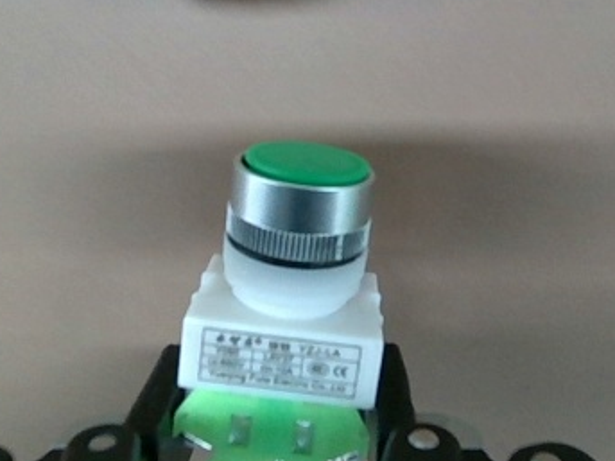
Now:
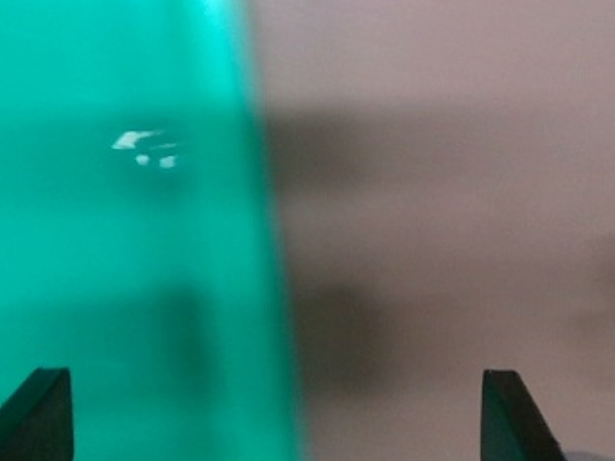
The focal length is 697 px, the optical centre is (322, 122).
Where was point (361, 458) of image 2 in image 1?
out of view
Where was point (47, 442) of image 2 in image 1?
on the gripper
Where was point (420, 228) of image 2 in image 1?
out of view
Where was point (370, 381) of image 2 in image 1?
out of view
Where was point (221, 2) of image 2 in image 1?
out of view
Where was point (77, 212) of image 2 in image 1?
out of view
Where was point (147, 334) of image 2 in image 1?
out of view
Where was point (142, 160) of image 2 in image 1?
out of view
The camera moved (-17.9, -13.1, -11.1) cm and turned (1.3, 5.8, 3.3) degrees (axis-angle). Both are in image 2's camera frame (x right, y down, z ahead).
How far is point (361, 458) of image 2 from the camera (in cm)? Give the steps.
In image 1: out of view, so can't triangulate
Depth ≈ 26.7 cm
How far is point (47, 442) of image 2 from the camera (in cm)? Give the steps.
In image 1: it moves with the camera, so can't triangulate
Depth ≈ 13.6 cm
